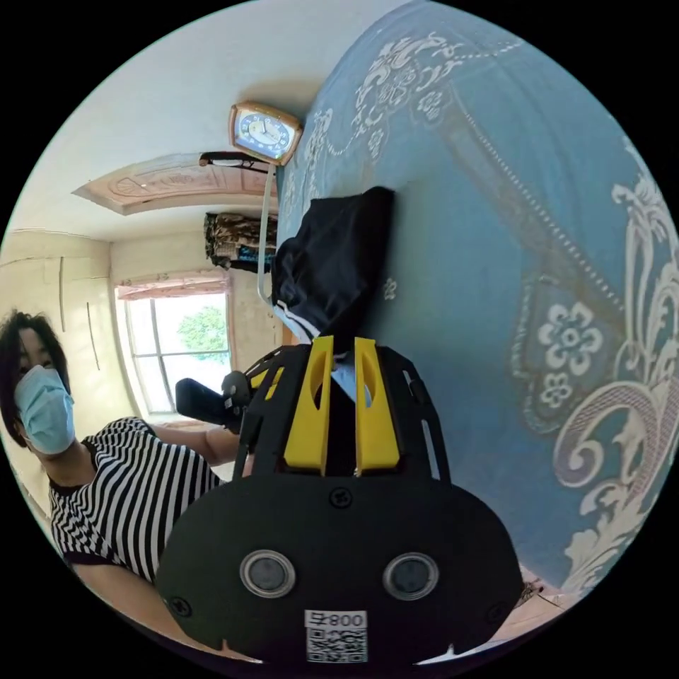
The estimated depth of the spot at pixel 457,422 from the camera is 144mm.
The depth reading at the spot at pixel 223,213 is 1943mm.
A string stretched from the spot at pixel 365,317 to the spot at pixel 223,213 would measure 2769mm.
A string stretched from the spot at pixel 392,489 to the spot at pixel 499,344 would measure 126mm.
